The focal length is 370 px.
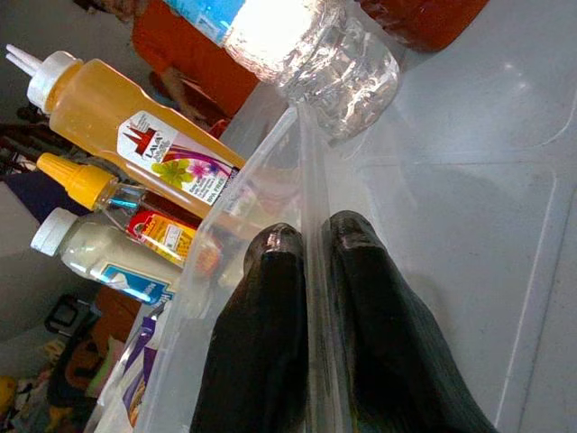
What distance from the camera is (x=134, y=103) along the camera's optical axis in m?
0.229

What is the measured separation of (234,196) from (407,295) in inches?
7.34

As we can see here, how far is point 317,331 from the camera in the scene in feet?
0.235

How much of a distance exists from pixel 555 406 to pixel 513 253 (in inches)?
1.46

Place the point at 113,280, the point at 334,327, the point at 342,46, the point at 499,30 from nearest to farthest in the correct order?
the point at 334,327 < the point at 499,30 < the point at 342,46 < the point at 113,280

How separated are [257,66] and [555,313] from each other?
0.177 metres

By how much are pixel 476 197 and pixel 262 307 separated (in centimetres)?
8.8

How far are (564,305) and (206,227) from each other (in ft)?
0.704

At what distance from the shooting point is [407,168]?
16.5cm

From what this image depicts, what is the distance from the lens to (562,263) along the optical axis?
8.4 cm

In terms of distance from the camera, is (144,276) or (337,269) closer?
(337,269)

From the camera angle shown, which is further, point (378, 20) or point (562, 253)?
point (378, 20)

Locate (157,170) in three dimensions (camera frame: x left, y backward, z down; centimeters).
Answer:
(8.4, -23.4, -2.7)

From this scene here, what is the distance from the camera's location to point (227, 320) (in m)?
0.065

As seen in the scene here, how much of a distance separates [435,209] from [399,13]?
0.107 m

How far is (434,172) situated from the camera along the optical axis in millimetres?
145

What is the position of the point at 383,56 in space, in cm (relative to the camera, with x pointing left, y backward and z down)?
(-5.4, -20.3, -8.8)

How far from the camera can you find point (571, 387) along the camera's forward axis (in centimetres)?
7.2

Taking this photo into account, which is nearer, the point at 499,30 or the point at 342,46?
the point at 499,30

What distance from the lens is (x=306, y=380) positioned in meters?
0.064

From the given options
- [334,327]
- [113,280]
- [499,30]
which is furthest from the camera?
[113,280]

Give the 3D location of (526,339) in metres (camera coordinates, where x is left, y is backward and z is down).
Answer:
(-0.054, -0.082, 0.029)

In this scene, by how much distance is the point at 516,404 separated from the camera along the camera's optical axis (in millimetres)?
78
